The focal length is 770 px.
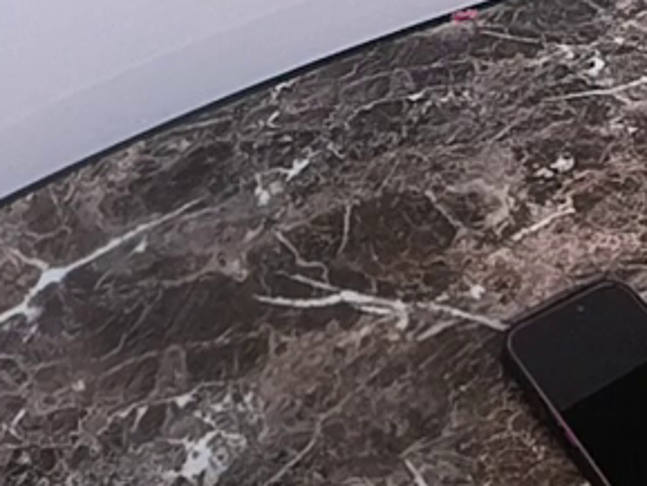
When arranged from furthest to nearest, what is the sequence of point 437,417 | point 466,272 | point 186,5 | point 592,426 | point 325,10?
1. point 325,10
2. point 186,5
3. point 466,272
4. point 437,417
5. point 592,426

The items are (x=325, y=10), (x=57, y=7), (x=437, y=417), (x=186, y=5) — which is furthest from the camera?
(x=325, y=10)

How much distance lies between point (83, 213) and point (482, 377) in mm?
267

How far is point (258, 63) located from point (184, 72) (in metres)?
0.055

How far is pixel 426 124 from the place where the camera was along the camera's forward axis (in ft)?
1.563

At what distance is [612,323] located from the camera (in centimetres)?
34.8

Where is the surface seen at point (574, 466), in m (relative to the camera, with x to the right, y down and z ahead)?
(0.109, 0.096, 0.312)

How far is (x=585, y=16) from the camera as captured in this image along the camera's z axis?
539mm

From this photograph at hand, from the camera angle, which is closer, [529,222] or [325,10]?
[529,222]

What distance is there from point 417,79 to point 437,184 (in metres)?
0.103

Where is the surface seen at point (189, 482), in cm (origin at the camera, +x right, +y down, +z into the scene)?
(-6.2, 10.9, 33.6)

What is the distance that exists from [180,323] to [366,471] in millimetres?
132

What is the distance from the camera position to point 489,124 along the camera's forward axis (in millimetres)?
468

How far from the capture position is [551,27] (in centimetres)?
53.3

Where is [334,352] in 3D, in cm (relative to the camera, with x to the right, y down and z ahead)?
(0.5, 5.3, 37.2)

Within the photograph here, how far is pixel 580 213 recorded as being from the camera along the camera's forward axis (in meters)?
0.409

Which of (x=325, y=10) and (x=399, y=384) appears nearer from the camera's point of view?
(x=399, y=384)

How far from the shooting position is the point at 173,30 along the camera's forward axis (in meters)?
0.499

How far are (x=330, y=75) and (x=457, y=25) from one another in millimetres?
106

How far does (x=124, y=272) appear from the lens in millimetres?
430

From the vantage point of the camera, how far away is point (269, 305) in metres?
0.397

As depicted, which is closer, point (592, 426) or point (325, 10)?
point (592, 426)

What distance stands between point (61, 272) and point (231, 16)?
20.7 centimetres
